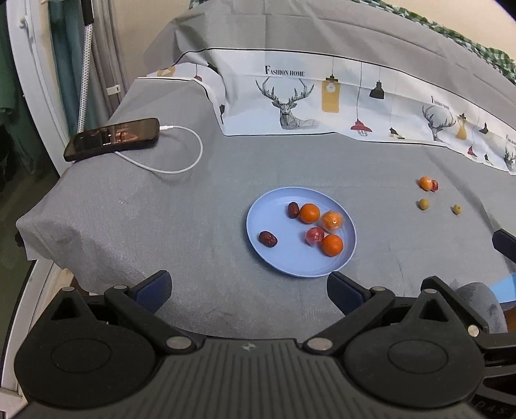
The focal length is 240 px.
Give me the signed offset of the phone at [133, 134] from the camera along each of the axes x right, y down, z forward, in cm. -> -17.9, -12.3, 32.0
